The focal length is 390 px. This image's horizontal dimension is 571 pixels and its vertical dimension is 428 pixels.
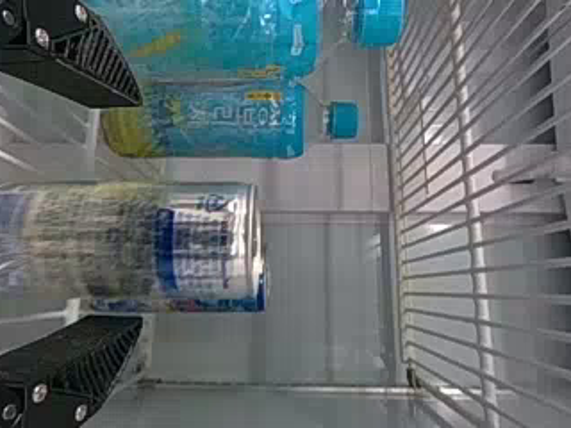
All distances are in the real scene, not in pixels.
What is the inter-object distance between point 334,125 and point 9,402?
0.908ft

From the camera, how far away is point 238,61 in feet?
0.625

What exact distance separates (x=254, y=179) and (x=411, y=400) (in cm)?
28.5

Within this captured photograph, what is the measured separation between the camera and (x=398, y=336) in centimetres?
41.8

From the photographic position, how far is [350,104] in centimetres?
31.7

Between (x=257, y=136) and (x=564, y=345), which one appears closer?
(x=257, y=136)

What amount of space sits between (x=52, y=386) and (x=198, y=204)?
78mm

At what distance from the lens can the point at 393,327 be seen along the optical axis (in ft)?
1.443

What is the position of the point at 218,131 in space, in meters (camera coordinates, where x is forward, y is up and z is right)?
(0.302, 0.065, -0.052)

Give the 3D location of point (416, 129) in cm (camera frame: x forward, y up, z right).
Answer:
(41.0, 9.0, 13.8)

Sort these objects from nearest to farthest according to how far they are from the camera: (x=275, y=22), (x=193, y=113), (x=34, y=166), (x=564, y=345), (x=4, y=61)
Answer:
(x=4, y=61) < (x=275, y=22) < (x=34, y=166) < (x=193, y=113) < (x=564, y=345)

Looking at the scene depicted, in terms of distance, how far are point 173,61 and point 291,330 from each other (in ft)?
1.076

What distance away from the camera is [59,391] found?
0.112 m

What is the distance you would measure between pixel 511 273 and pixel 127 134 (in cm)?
42.6

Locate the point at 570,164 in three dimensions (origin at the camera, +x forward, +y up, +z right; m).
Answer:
(0.410, 0.052, 0.300)

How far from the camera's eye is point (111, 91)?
0.514 feet

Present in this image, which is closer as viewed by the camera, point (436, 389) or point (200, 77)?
point (200, 77)

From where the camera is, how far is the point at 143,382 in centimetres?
39.7

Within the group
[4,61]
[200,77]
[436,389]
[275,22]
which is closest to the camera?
[4,61]

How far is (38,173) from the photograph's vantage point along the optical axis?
0.765 feet

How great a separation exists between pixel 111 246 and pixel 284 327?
315 millimetres

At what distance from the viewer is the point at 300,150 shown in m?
0.318

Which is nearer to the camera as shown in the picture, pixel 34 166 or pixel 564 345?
pixel 34 166
